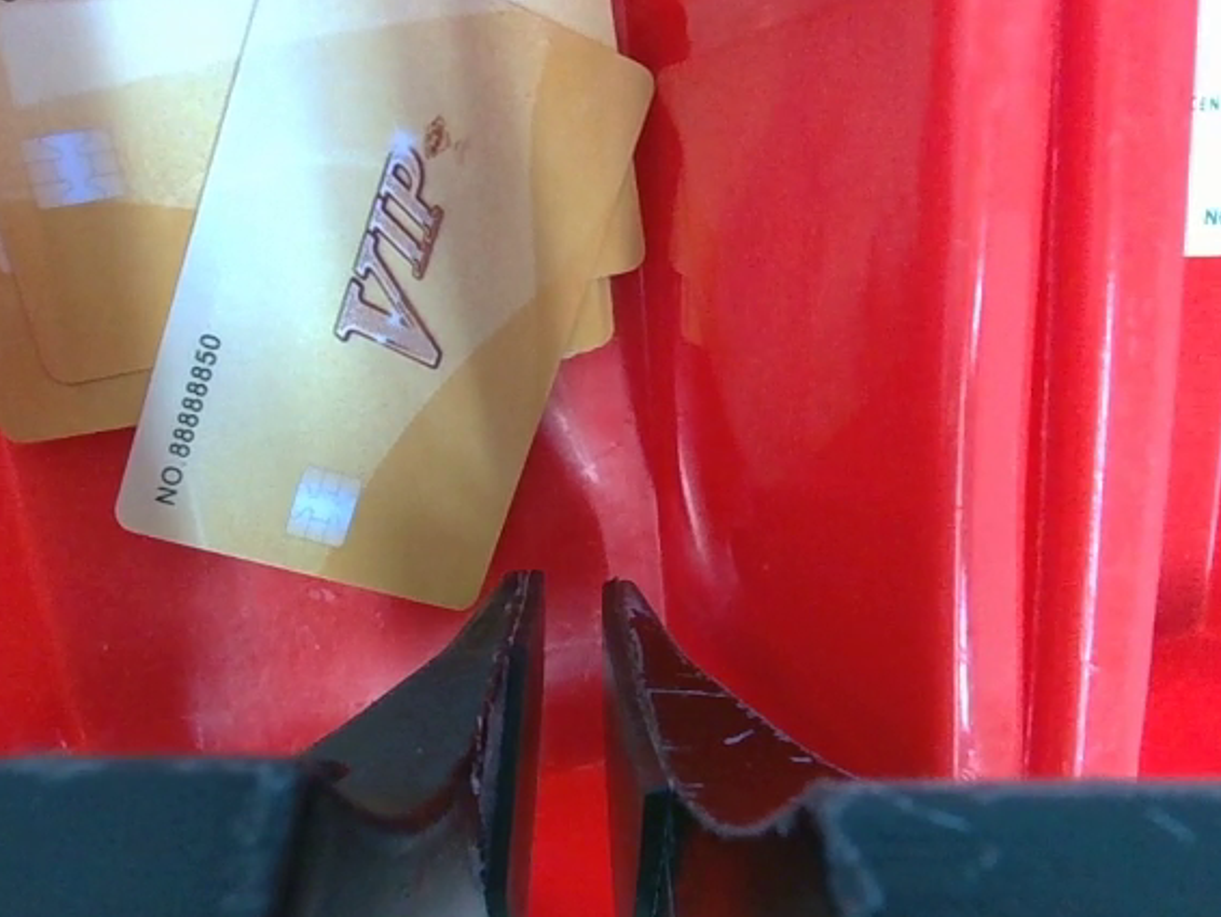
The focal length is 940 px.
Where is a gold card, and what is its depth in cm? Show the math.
Location: (432, 117)
Edges: (195, 224), (568, 329)
Size in the image = sqrt((568 - 195)**2 + (329 - 224)**2) = 387 px
Actual size ~ 5.3 cm
Distance = focal length * actual size / size in the image = 940 * 5.3 / 387 = 12.9 cm
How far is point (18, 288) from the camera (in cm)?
11.8
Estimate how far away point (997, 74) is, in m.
0.076
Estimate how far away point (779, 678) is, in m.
0.124
